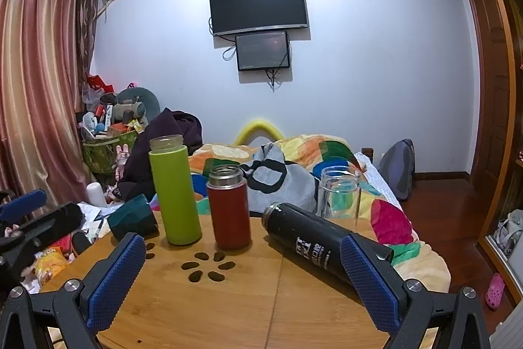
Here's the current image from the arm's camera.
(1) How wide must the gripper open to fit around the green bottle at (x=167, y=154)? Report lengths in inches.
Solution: Maybe 2.4 in.
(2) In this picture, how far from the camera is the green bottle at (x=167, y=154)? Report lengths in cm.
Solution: Roughly 33.2 cm.
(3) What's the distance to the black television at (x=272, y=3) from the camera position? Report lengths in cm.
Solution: 141.0 cm or so.
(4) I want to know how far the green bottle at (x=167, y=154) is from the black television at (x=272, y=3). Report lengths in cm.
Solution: Approximately 168.0 cm.
